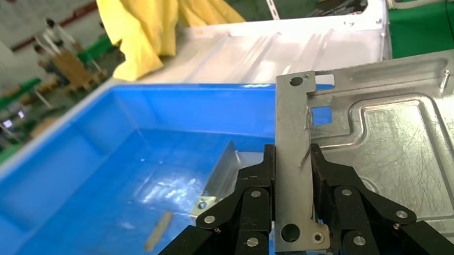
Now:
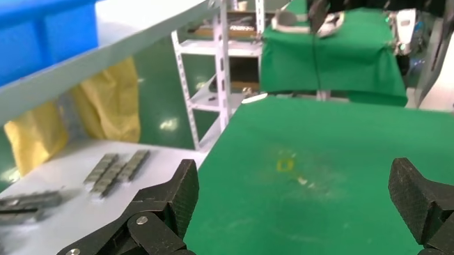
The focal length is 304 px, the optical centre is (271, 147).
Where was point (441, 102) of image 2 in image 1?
out of view
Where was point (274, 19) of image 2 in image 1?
out of view
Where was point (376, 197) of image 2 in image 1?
out of view
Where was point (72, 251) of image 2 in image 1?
on the gripper
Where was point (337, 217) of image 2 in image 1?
out of view
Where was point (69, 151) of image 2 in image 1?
hidden
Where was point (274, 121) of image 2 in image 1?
hidden
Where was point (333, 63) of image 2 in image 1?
out of view
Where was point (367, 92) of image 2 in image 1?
out of view
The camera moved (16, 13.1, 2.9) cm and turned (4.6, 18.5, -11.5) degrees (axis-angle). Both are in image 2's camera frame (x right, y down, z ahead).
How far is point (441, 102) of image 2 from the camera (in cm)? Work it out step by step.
Match in image 1: out of view, so can't triangulate
Depth: about 191.1 cm
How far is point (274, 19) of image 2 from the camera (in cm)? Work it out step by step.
Match in image 1: out of view, so can't triangulate
Depth: about 143.4 cm
